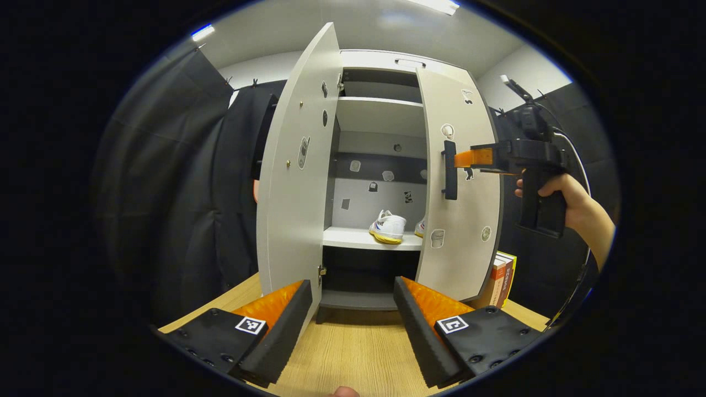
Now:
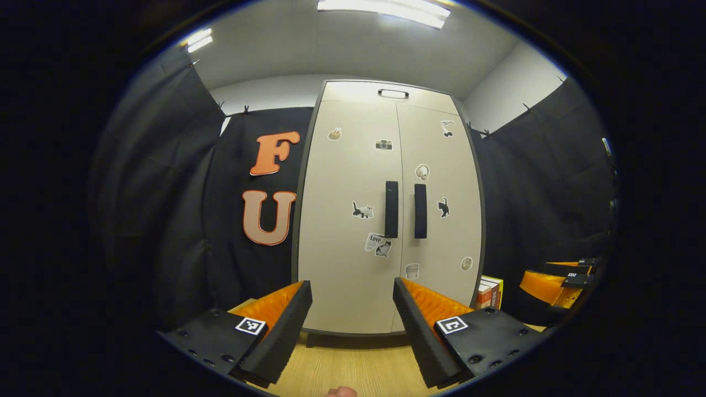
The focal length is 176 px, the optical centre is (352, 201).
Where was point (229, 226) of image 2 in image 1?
[238, 197]
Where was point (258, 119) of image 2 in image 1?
[267, 91]
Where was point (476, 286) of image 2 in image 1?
[492, 261]
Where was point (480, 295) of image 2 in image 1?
[495, 270]
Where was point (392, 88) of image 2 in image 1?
[409, 58]
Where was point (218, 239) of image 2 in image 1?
[227, 211]
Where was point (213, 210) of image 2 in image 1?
[222, 182]
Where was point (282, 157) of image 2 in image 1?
hidden
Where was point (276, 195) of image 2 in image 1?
hidden
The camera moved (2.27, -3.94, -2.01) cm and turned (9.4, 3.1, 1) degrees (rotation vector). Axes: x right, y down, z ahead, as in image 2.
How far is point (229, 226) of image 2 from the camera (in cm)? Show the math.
In image 1: (238, 197)
Lens distortion: too large to triangulate
Estimated depth ~ 80.9 cm
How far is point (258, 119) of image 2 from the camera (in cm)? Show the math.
In image 1: (267, 91)
Lens distortion: too large to triangulate
Estimated depth ~ 95.7 cm
